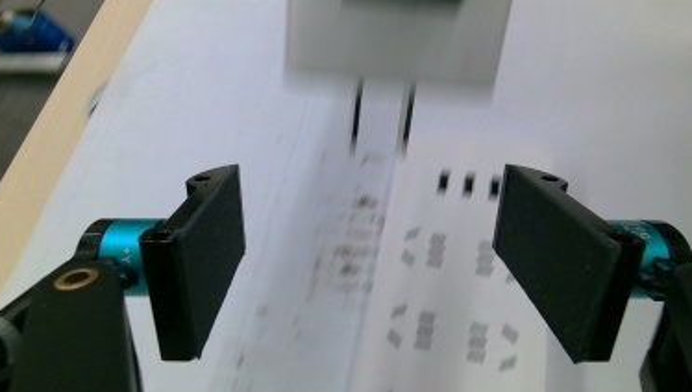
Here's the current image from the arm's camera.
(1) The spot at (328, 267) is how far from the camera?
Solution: About 25.7 cm.
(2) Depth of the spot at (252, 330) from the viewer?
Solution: Close to 25.1 cm.
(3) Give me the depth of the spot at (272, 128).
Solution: Roughly 30.9 cm.
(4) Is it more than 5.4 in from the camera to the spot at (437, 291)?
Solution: yep
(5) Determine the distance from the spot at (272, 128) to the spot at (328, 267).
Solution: Somewhere around 11.9 cm.
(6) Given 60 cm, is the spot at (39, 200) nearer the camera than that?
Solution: yep
